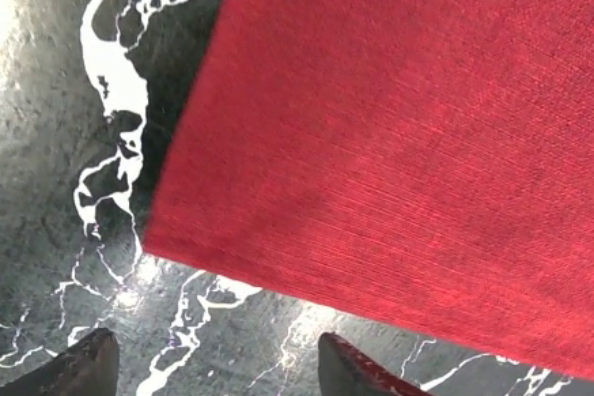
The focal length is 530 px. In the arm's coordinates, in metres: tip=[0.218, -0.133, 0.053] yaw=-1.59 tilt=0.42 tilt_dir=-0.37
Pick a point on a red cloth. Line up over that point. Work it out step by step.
Red cloth: at (417, 144)
Spot straight below the gripper: (203, 275)
Error right in the image: about 0.073 m
Error up in the image: about 0.045 m
Image right, in the arm's axes = (cos(yaw), sin(yaw)) = (cos(-1.59), sin(-1.59)) = (-0.019, -1.000)
Image up, in the arm's axes = (-sin(yaw), cos(yaw)) = (1.000, -0.019)
Move = error right * image right + error up * image up = 0.073 * (-0.019, -1.000) + 0.045 * (1.000, -0.019) = (0.044, -0.074) m
Goal = tip + move = (0.218, -0.133) + (0.044, -0.074) = (0.262, -0.207) m
Distance to move = sqrt(0.044^2 + (-0.074)^2) = 0.086 m
Lined up already (within 0.02 m)? 0.086 >= 0.02, so no
